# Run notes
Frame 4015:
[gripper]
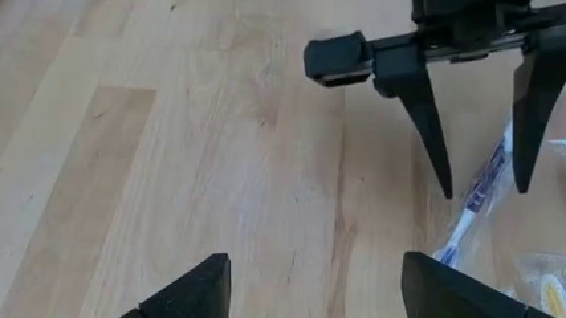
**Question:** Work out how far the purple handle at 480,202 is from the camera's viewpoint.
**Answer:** About 265 millimeters.

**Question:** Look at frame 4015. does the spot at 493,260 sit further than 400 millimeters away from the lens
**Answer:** No.

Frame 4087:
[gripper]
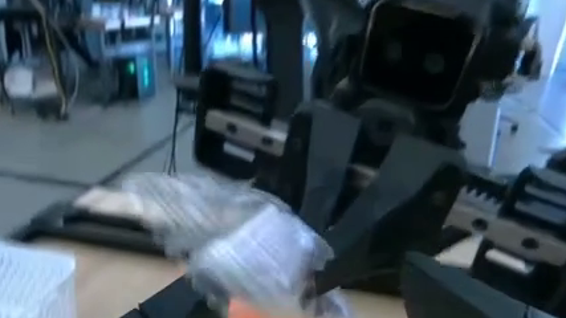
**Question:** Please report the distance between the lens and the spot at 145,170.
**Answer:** About 3119 millimeters.

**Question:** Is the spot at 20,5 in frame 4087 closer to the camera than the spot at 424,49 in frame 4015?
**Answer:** No.

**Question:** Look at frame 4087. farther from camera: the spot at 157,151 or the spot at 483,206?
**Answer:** The spot at 157,151.

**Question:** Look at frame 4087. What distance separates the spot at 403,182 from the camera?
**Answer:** About 159 millimeters.

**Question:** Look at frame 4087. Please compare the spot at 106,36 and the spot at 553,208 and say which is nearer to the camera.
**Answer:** The spot at 553,208.

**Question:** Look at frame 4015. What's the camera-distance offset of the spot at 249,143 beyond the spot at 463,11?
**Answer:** About 81 millimeters.

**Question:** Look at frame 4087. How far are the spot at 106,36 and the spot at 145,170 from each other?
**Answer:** About 2345 millimeters.

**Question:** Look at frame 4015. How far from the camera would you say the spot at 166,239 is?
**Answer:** About 257 millimeters.

